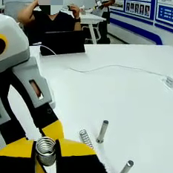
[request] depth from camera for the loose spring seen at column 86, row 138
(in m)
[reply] 0.318
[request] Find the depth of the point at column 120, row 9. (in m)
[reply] 3.713
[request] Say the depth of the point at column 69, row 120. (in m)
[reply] 0.371
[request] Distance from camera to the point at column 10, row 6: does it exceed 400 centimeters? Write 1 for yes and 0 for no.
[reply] 0
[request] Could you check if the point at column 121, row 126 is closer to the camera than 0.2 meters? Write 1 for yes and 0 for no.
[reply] 0
